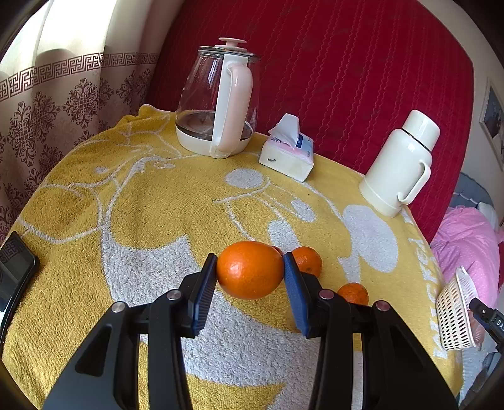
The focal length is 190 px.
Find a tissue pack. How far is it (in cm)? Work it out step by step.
Location: (288, 150)
Endpoints: (268, 136), (313, 156)
Apparent size = √((313 − 268)² + (156 − 136)²) = 49 px
Real size ≈ 8.7 cm
Distance from the camera = focal length × real size ÷ apparent size = 190 × 8.7 ÷ 49 = 33.7 cm
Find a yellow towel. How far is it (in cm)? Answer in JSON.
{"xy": [150, 202], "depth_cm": 20.6}
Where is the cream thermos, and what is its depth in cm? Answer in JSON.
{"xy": [400, 167], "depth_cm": 30.3}
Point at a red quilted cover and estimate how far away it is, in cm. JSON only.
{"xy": [347, 78], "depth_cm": 58.6}
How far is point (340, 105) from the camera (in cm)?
64.0
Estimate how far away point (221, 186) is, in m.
0.259
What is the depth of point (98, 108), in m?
0.382
